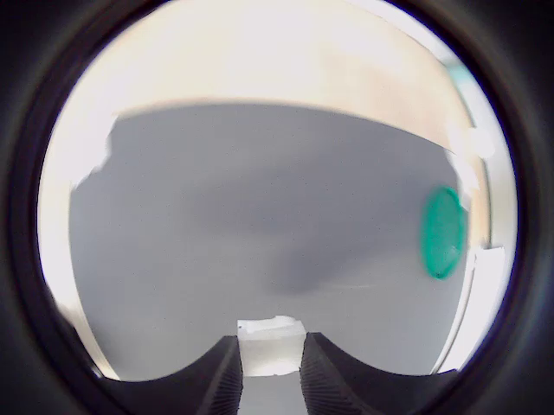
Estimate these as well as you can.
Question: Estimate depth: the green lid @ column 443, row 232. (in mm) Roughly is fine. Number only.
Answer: 170

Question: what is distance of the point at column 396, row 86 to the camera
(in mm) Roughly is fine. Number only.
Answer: 172

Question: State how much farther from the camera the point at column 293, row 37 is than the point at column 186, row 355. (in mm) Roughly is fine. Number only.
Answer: 34

